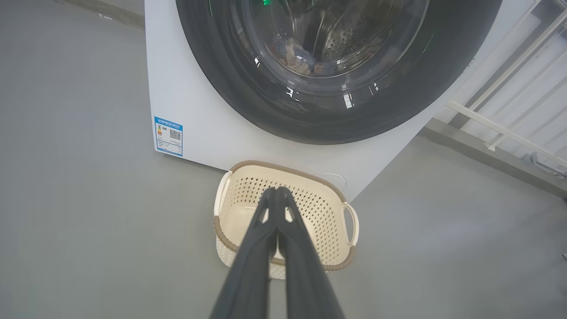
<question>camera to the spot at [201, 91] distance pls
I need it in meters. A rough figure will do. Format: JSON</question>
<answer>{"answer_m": 0.42}</answer>
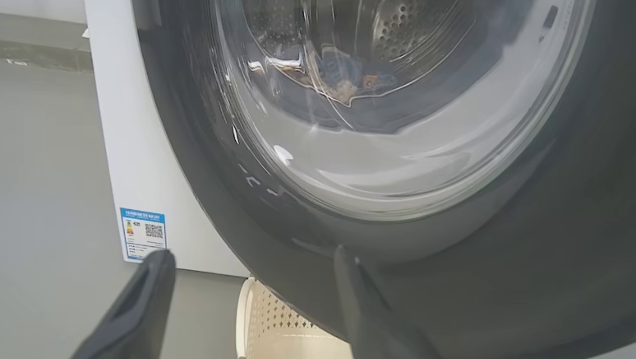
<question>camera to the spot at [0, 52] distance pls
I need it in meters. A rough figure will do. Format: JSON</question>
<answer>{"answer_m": 0.98}</answer>
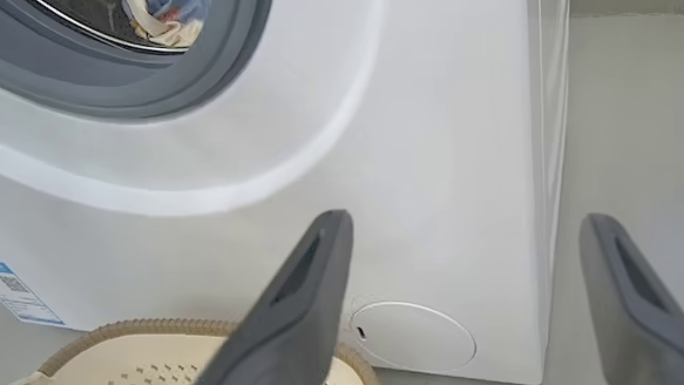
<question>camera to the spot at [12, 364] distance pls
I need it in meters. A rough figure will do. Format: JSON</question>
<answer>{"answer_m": 0.67}</answer>
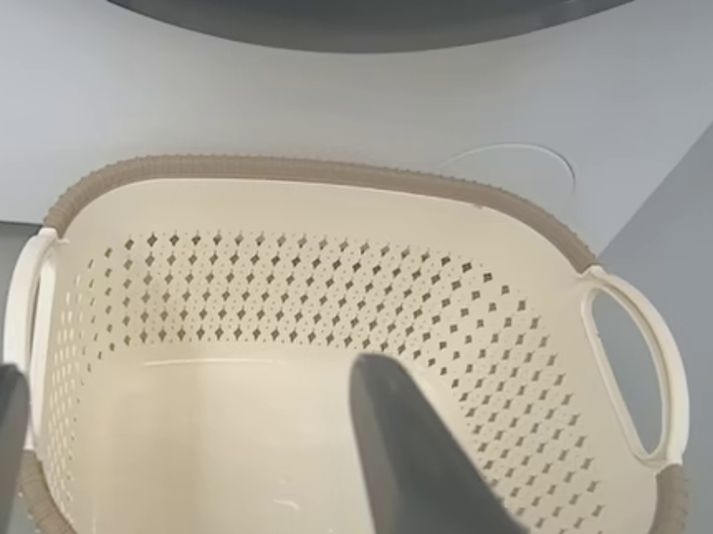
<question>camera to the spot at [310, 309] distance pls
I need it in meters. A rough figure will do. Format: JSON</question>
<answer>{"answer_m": 0.48}</answer>
